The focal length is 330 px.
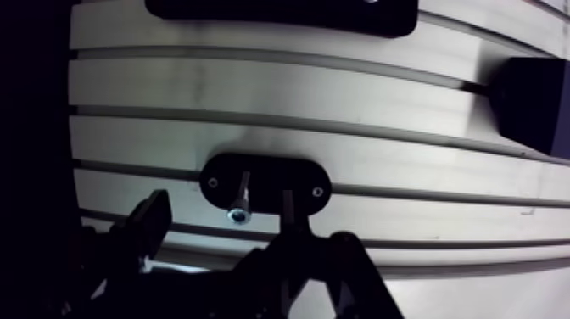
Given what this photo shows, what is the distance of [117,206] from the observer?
0.27 m

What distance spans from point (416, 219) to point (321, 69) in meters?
0.15

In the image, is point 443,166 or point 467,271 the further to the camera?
point 467,271

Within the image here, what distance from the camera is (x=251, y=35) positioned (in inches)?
9.00

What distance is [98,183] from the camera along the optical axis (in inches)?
10.40

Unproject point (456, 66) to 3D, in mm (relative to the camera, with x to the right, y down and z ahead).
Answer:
(145, -84, 232)

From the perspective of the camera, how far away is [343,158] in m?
0.26

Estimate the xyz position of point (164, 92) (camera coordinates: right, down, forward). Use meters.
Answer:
(-0.092, -0.060, 0.240)

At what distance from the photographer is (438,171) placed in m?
0.26

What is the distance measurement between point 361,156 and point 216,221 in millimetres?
132

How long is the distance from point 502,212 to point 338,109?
0.664 ft

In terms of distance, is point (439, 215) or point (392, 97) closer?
point (392, 97)

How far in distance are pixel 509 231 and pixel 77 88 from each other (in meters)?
0.44

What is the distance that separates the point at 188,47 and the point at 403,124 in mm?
180

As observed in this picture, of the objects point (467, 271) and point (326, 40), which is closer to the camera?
point (326, 40)

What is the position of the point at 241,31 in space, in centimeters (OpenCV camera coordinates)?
(-3.0, -10.2, 22.8)

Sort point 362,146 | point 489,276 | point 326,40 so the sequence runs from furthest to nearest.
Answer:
point 489,276 → point 362,146 → point 326,40

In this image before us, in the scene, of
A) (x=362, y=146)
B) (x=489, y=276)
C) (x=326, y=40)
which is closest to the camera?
(x=326, y=40)

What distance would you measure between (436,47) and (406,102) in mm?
53

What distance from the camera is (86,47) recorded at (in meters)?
0.23

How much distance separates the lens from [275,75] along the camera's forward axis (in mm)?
237

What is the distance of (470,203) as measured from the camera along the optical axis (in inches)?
10.61

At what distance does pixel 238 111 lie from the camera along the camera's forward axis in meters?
0.24
